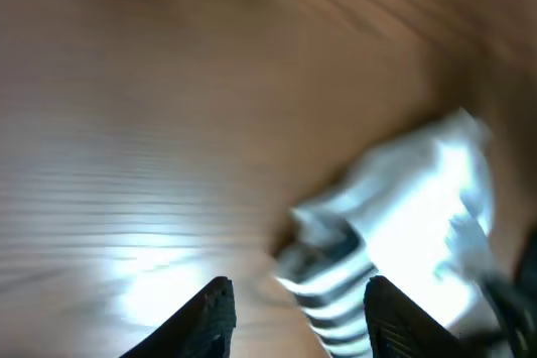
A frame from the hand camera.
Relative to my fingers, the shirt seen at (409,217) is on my right.
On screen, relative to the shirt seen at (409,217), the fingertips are lower.
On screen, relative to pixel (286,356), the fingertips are higher.
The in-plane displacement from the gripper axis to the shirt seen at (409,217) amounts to 0.092 meters to the right and 0.080 meters down.
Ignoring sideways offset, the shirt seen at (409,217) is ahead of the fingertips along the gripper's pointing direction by 0.162 meters.
